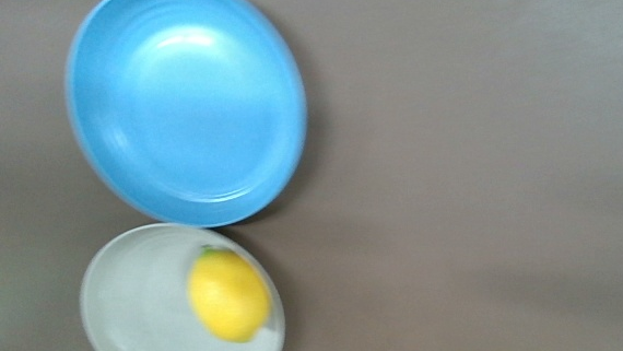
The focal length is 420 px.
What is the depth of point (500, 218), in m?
0.366
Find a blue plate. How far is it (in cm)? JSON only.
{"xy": [186, 100], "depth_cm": 35.7}
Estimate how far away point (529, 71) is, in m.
0.322
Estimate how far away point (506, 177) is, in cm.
35.3
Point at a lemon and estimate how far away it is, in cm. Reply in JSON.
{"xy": [226, 291], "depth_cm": 37.3}
